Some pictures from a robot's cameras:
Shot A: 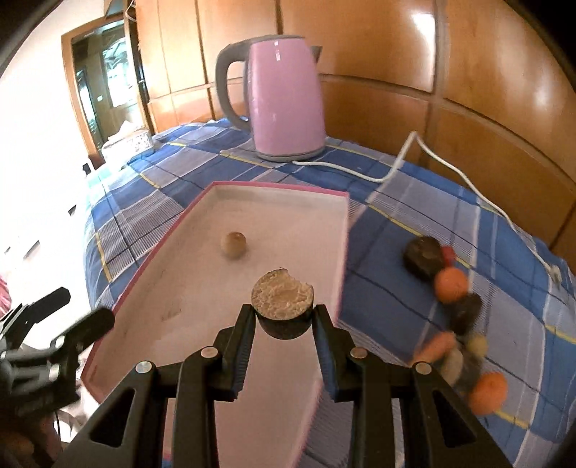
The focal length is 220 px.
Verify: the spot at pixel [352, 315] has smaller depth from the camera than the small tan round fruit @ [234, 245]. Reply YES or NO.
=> YES
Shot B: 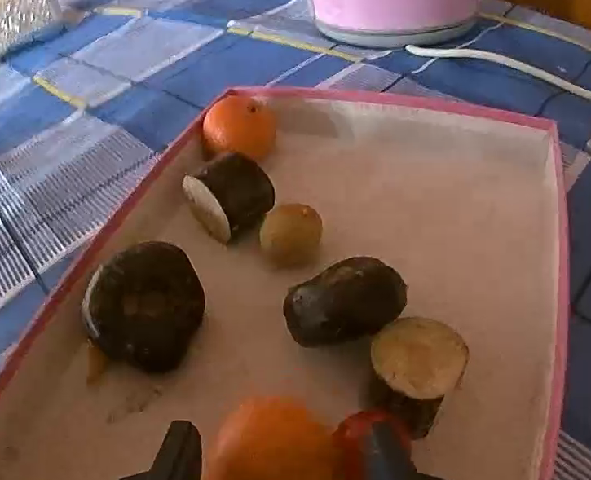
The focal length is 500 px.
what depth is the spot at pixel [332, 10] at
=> ~37.8 cm
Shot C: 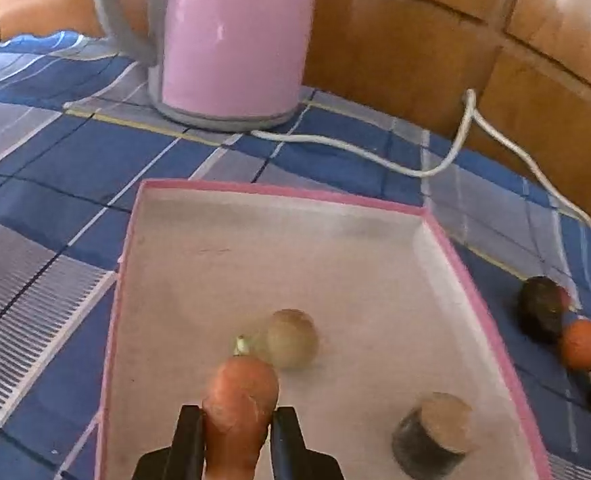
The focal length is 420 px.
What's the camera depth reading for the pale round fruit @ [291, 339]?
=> ~18.0 cm
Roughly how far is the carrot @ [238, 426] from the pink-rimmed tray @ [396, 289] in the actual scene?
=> ~17.3 cm
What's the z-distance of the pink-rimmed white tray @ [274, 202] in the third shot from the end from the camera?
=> ~29.0 cm
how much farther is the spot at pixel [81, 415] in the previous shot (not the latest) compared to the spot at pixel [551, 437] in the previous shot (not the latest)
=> ~5.7 cm
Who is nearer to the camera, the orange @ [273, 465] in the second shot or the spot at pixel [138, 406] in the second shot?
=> The orange @ [273, 465] in the second shot
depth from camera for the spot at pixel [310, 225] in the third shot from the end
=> ~25.9 cm
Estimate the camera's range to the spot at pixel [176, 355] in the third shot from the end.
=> ~16.2 cm
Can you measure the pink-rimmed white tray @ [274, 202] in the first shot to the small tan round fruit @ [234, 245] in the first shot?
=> ~9.8 cm
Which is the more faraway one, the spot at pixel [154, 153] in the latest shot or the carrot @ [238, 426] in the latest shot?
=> The spot at pixel [154, 153] in the latest shot
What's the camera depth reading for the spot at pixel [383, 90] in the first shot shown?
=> ~33.7 cm
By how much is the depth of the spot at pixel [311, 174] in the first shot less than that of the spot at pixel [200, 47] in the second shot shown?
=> 9.1 cm
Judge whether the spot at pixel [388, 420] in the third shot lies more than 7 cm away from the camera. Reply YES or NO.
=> YES
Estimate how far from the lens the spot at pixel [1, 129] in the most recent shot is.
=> ~31.6 cm
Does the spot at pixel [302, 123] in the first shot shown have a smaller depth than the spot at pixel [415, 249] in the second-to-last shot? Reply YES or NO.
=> NO
